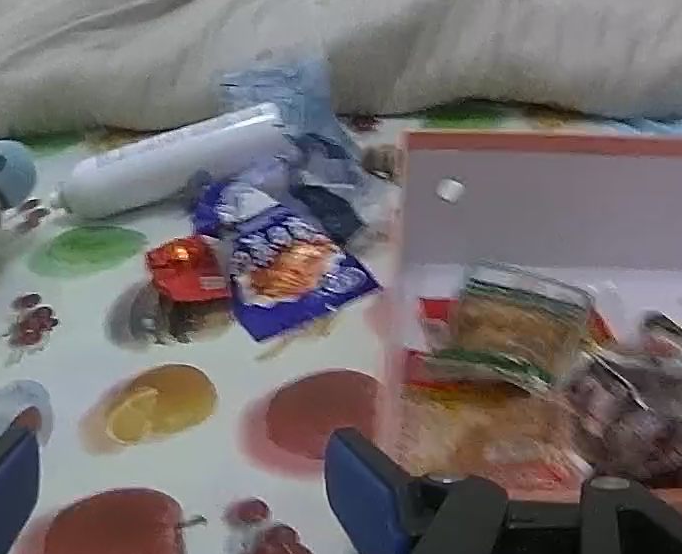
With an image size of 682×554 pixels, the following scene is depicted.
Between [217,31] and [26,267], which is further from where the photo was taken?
[217,31]

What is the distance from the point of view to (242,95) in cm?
76.7

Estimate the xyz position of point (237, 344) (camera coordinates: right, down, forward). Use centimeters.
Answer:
(-7.5, 4.9, 53.6)

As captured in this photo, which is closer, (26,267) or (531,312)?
(531,312)

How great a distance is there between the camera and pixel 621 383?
437mm

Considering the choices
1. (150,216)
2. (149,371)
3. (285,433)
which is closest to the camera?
(285,433)

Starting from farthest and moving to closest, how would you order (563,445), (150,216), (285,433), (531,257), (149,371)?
(150,216)
(531,257)
(149,371)
(285,433)
(563,445)

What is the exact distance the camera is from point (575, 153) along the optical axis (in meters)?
0.540

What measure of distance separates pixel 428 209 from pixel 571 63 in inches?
13.82

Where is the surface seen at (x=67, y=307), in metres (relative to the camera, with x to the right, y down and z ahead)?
(-0.221, 0.025, 0.573)

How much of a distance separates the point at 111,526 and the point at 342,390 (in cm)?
17.8

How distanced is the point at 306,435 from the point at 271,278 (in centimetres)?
15.6

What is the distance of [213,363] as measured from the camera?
20.44 inches

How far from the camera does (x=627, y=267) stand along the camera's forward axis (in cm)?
58.7

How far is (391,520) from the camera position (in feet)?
0.316

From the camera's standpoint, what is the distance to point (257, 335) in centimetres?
54.3

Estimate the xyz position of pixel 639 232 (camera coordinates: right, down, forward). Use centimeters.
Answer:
(24.5, -3.4, 56.9)

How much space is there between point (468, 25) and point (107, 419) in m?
0.601

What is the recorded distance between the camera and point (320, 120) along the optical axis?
727mm

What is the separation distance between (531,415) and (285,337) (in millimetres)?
199

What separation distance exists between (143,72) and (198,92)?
2.80 inches

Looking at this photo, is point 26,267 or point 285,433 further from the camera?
point 26,267

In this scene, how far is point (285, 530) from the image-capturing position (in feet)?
1.301
